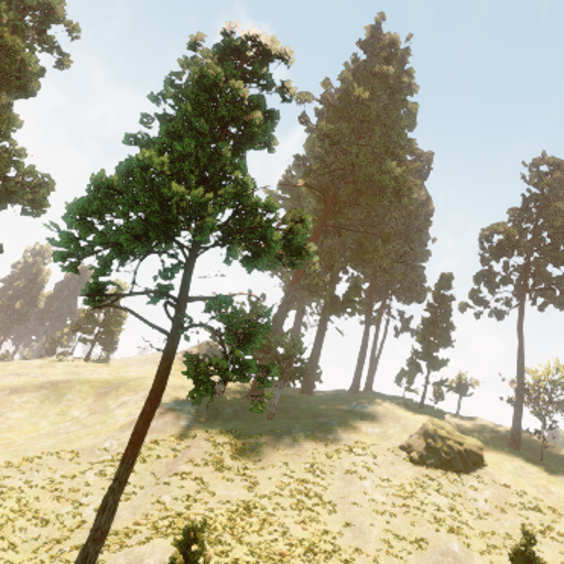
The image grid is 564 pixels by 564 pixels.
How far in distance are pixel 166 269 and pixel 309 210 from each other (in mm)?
46885

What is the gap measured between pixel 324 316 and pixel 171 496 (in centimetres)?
2968

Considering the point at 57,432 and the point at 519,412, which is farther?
the point at 519,412

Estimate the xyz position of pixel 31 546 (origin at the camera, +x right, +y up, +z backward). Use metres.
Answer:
(-11.95, -12.82, -27.61)

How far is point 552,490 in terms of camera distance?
34506 millimetres

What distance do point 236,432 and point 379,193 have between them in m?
31.2

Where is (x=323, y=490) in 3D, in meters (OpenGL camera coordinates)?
(2.79, -12.63, -31.09)

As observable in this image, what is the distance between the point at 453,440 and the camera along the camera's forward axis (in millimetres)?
35778

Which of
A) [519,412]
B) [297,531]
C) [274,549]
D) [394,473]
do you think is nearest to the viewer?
[274,549]

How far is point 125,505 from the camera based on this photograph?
3010cm

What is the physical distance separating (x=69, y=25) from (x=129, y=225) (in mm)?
30293

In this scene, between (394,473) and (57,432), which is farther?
(57,432)

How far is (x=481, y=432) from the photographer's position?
1997 inches

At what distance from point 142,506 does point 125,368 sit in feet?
111

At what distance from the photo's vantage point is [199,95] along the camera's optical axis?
2001 centimetres

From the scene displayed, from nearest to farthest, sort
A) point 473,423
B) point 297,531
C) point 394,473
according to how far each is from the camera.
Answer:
point 297,531 < point 394,473 < point 473,423

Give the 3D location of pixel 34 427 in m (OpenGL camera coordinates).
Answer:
(-18.24, -10.76, -41.63)

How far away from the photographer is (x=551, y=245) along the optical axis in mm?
54180

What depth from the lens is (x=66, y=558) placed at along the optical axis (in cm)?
2423

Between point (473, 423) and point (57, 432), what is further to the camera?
point (473, 423)

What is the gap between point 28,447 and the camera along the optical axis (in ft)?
120

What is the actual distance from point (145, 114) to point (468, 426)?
154 feet

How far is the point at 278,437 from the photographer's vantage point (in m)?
37.6
